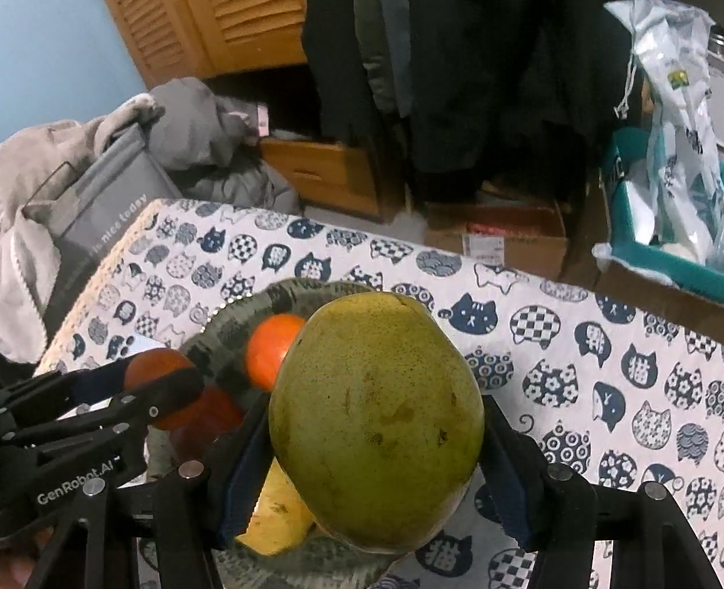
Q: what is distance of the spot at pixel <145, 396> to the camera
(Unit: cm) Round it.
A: 13 centimeters
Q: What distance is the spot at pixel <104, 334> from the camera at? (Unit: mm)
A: 362 millimeters
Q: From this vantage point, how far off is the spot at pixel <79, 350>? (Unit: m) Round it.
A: 0.36 meters
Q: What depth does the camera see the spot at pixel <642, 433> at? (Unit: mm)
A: 188 millimeters
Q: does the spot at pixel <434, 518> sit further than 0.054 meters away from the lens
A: Yes
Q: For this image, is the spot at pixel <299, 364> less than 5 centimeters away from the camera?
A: No
